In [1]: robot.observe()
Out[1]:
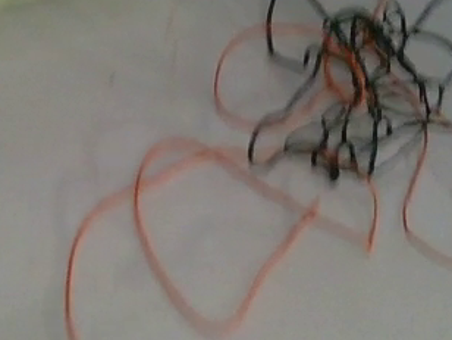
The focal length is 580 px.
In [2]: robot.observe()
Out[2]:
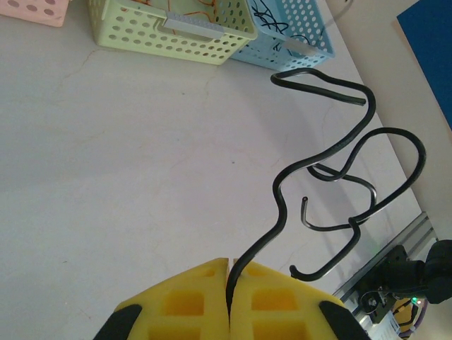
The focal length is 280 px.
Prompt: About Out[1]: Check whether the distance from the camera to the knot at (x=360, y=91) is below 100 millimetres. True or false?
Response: False.

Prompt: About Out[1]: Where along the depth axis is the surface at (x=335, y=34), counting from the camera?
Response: The camera's distance to the surface at (x=335, y=34) comes out to 352 millimetres.

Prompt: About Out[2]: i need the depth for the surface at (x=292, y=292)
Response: Looking through the camera, the surface at (x=292, y=292) is about 70 millimetres away.

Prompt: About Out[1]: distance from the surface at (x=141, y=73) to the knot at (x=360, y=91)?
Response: The segment joining the surface at (x=141, y=73) and the knot at (x=360, y=91) has a length of 126 millimetres.

